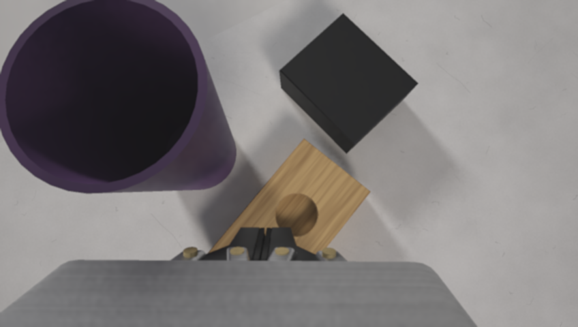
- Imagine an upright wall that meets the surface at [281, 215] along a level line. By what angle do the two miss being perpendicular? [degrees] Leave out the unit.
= 0
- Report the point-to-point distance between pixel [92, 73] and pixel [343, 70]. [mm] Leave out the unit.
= 128
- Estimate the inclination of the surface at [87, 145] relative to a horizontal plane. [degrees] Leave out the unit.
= 85
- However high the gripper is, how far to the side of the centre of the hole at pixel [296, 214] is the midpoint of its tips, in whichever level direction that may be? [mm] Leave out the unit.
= 17
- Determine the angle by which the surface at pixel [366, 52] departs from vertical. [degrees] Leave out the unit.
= 90
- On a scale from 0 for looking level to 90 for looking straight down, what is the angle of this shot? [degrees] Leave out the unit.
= 81
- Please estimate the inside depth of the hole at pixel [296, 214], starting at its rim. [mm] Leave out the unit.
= 10
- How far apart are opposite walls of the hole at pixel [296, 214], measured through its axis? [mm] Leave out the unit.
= 24
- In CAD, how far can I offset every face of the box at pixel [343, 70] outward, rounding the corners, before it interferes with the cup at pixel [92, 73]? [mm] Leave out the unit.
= 42
